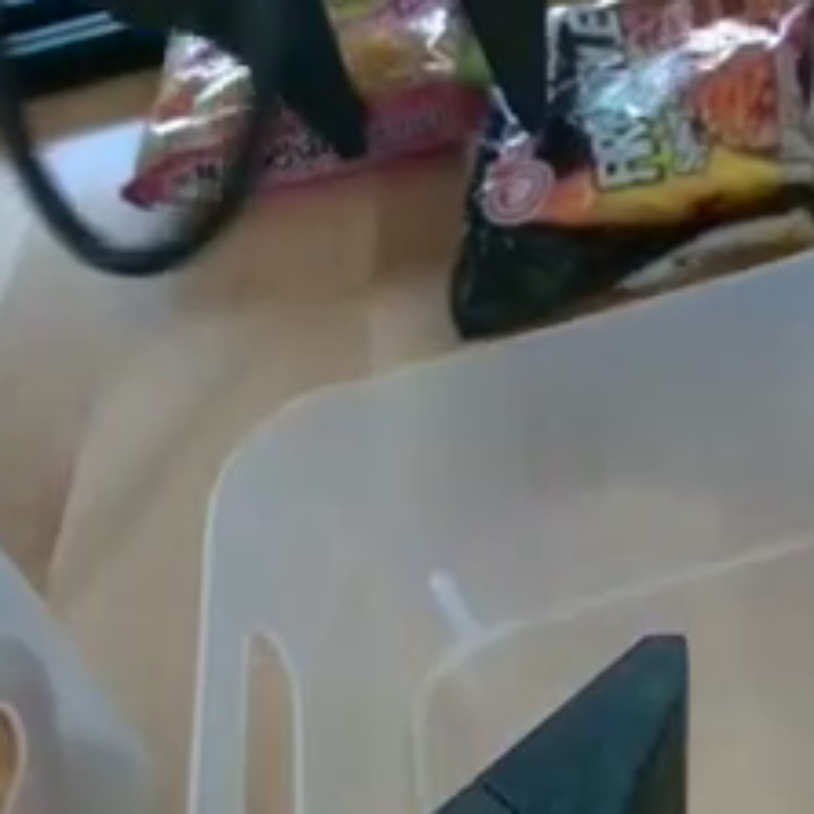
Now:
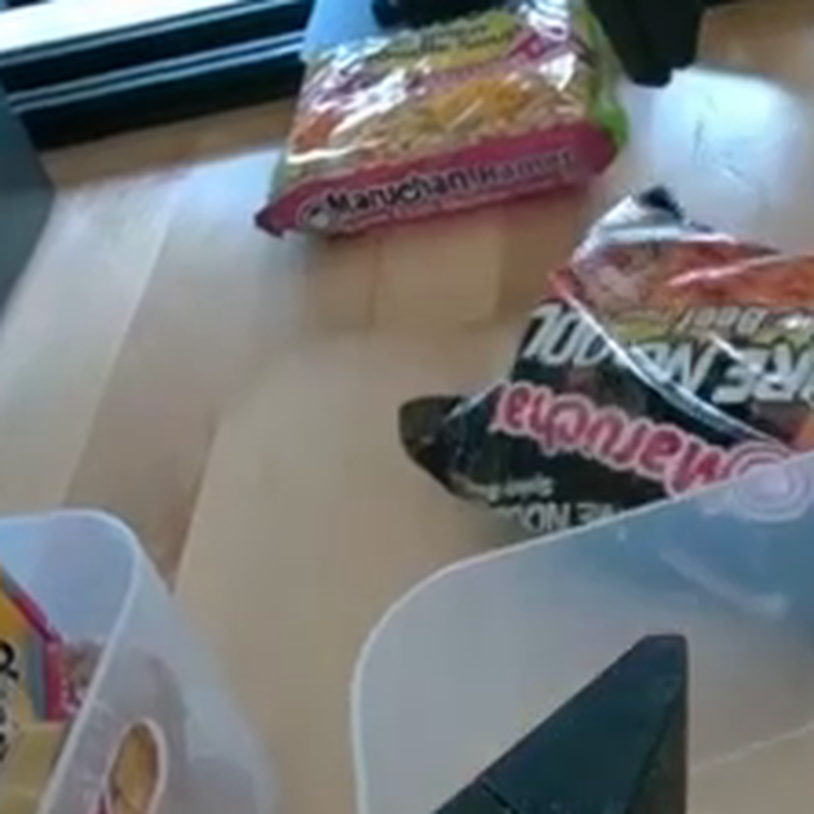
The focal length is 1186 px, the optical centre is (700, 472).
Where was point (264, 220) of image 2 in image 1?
[131, 194]
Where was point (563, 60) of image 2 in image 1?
[433, 16]
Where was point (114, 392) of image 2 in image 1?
out of view
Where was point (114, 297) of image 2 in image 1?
out of view
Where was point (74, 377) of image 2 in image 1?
out of view
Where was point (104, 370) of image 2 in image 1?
out of view
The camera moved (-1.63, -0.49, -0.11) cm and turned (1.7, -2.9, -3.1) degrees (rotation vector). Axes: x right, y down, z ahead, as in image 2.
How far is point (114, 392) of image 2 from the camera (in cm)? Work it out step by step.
Match in image 1: out of view, so can't triangulate
Estimated depth ≈ 40.9 cm
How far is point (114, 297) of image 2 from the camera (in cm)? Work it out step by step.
Match in image 1: out of view, so can't triangulate
Estimated depth ≈ 45.1 cm
